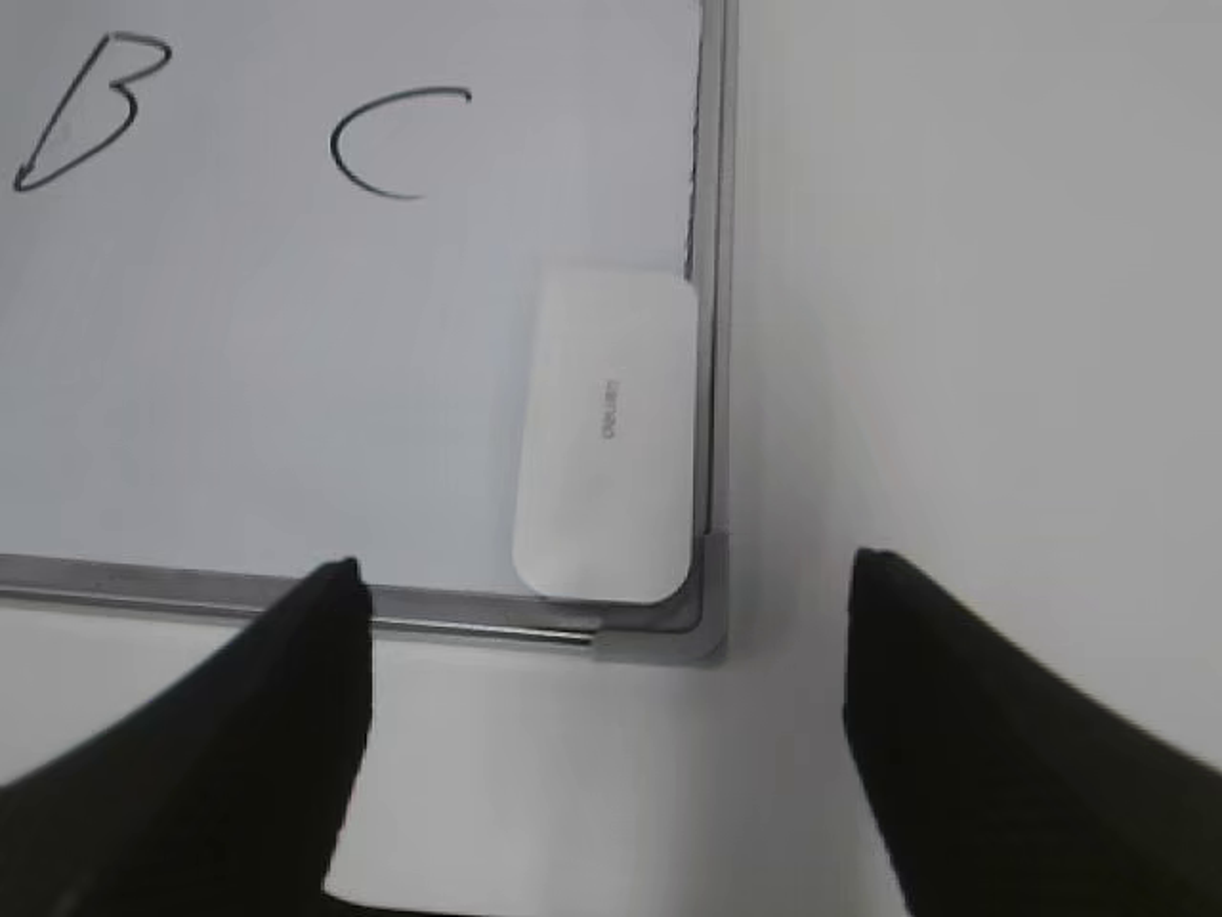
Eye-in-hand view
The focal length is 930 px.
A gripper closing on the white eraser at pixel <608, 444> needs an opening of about two inches.
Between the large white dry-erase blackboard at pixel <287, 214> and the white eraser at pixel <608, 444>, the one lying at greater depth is the large white dry-erase blackboard.
